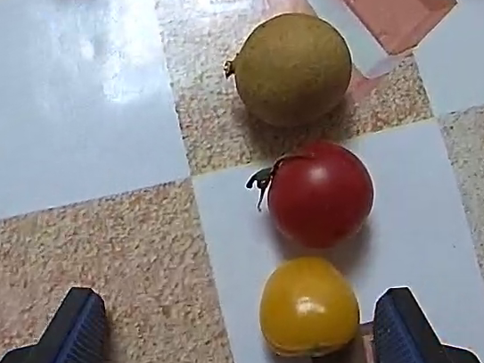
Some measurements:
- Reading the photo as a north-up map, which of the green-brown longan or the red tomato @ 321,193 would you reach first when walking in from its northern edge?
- the green-brown longan
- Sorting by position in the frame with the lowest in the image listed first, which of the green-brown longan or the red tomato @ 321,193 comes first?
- the red tomato
